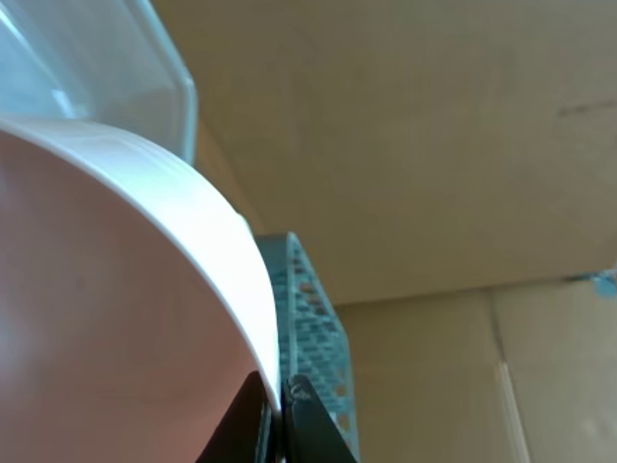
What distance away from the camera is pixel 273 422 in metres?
0.08

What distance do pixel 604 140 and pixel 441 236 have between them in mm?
336

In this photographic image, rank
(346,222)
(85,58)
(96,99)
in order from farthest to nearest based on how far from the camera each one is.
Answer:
(346,222) → (96,99) → (85,58)

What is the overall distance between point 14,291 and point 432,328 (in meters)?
1.15

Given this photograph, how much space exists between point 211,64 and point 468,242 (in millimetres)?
659

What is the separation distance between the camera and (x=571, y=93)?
0.69 meters

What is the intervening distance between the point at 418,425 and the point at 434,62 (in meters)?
0.83

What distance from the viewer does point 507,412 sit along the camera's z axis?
107.5cm

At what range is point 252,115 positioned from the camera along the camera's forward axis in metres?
0.69

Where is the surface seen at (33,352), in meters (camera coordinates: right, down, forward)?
(-0.084, 0.037, 0.134)

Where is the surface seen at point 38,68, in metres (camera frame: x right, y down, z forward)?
(-0.204, -0.124, 0.332)

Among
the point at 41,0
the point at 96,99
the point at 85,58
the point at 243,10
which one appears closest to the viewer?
the point at 41,0

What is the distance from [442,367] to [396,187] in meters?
0.53

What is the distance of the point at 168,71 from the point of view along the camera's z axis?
1.134 feet

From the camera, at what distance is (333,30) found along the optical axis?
58.7 cm

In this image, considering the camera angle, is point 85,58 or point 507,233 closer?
point 85,58

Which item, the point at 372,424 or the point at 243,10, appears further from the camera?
the point at 372,424

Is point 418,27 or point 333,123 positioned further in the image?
point 333,123

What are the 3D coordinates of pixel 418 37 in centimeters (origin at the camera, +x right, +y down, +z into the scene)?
(14.1, -25.1, 60.0)

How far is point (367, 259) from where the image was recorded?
1050 mm

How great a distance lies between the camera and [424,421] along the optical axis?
43.11 inches

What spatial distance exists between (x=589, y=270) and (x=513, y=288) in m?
0.17

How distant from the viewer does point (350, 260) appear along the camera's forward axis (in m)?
1.05
